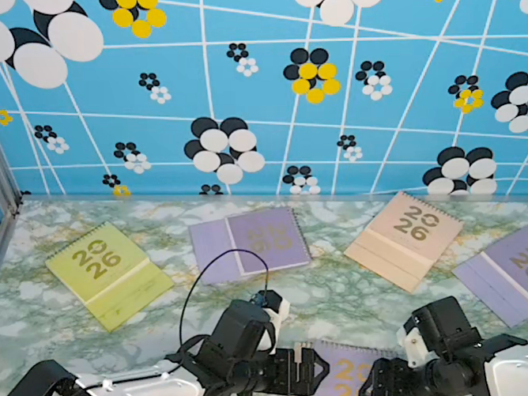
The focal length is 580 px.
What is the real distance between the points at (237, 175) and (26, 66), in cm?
45.0
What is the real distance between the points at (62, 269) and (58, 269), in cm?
0.7
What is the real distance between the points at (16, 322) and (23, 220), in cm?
25.5
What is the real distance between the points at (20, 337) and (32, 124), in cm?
41.2
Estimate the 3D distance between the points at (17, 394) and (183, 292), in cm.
58.7
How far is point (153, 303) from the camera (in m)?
1.07
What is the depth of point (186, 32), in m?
0.99
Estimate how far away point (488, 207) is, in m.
1.22
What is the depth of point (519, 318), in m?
1.04
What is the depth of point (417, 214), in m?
1.19
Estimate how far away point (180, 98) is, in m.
1.10
